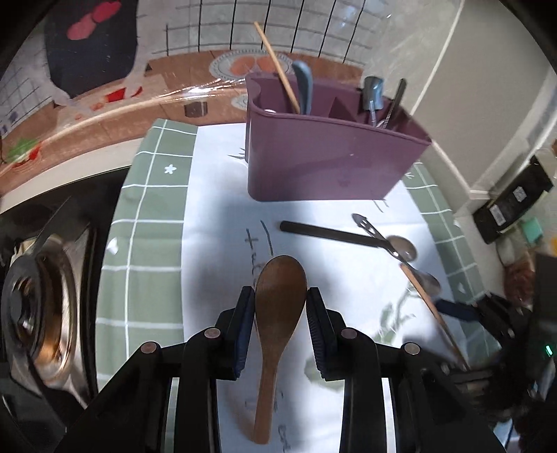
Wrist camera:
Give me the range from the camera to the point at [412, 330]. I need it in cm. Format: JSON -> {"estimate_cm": 17.2}
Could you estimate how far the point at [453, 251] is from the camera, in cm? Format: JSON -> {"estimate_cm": 23.0}
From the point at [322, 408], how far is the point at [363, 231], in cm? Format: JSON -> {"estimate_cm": 18.0}
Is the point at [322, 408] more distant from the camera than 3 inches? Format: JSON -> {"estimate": true}
